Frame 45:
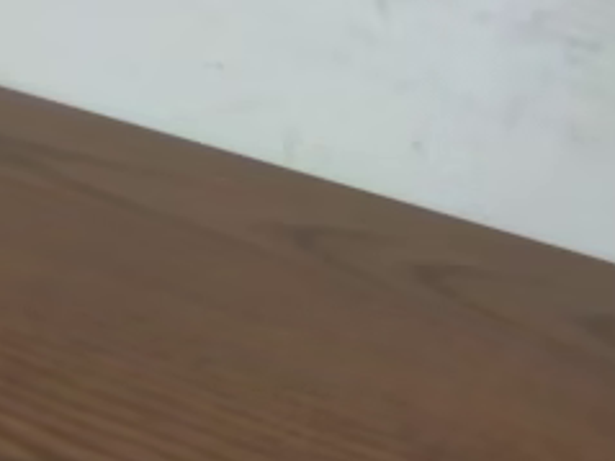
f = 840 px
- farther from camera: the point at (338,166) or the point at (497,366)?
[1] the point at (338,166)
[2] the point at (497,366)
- 1
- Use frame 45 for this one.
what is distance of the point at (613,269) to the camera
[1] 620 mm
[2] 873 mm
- 1
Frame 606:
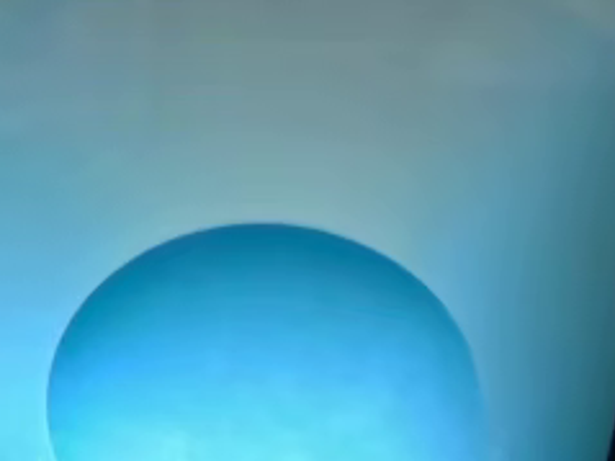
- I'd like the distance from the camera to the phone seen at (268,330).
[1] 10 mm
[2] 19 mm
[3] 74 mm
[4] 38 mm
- 3
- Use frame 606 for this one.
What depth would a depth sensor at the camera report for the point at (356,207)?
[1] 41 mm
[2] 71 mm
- 2
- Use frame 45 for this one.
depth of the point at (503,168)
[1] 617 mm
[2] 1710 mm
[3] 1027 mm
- 1
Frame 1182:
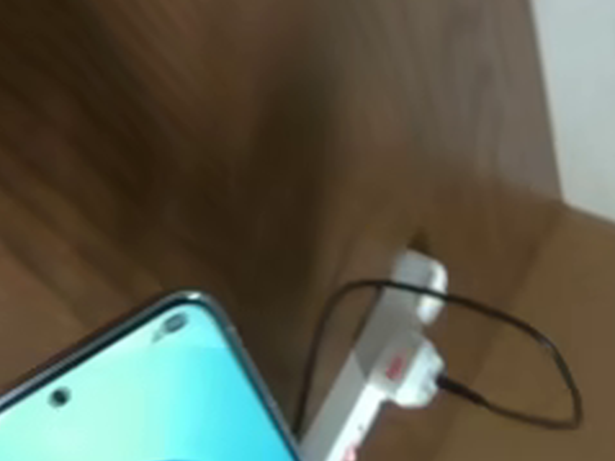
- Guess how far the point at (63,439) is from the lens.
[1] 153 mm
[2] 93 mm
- 1
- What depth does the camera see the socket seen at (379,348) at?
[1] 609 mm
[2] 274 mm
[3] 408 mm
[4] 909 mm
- 1
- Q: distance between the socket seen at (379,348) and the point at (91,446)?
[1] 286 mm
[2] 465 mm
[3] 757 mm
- 2
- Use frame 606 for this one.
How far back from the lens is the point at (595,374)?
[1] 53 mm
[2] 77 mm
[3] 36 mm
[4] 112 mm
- 2
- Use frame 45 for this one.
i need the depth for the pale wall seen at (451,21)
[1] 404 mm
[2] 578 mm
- 2
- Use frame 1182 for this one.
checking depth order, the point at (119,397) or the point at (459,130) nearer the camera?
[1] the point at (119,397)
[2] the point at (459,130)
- 1
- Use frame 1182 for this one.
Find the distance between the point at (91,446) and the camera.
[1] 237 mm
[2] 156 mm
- 2
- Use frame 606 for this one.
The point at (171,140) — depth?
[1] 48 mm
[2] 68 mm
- 2
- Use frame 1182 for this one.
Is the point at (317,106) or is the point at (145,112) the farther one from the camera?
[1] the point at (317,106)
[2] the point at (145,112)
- 1
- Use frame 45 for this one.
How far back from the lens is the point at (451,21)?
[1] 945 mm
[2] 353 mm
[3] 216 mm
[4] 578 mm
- 4
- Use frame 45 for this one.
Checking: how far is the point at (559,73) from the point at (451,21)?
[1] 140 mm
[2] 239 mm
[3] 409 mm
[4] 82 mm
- 4
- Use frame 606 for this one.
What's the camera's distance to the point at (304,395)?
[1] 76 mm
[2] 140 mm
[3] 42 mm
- 1
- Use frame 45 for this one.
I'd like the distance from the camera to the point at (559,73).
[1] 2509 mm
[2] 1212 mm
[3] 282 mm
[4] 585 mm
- 4
